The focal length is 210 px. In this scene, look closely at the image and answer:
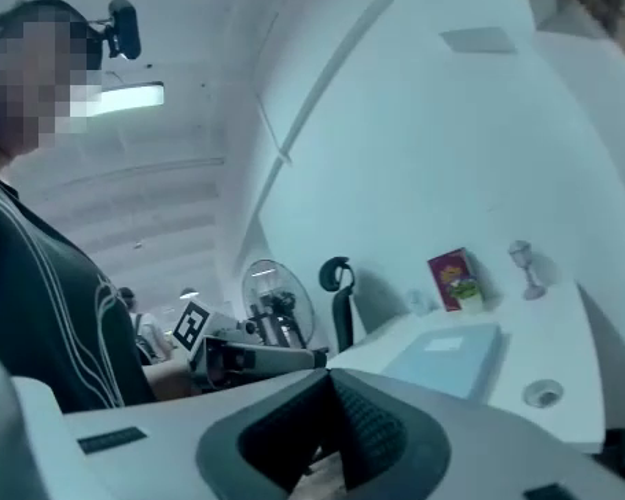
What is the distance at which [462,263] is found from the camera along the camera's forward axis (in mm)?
610

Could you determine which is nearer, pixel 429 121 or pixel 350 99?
pixel 429 121

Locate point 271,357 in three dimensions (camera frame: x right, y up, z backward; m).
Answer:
(-0.046, -0.114, -0.204)

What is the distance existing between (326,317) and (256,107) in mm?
1974

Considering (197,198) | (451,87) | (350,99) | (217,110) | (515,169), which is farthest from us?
(197,198)

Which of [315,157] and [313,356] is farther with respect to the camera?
[315,157]

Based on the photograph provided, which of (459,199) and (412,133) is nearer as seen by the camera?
(459,199)

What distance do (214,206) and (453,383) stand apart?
456.3 cm

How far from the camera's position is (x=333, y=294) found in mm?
1438

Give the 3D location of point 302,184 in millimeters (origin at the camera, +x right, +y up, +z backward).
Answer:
(-73, 466, -1451)

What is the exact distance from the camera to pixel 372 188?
95.2 cm

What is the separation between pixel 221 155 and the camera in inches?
113.07

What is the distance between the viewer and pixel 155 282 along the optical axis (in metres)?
4.639

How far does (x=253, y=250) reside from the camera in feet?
9.467

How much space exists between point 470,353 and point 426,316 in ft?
1.553

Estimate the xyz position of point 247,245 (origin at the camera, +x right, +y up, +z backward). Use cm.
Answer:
(-95.4, 7.5, -301.6)

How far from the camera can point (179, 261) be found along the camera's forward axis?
4872 millimetres

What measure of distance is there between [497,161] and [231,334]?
82.9cm

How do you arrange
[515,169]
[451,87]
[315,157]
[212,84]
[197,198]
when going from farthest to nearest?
[197,198], [212,84], [315,157], [451,87], [515,169]

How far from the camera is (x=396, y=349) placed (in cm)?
59.2

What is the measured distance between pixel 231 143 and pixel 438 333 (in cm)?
295.8

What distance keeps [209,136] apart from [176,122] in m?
0.492

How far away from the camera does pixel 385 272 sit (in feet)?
3.274
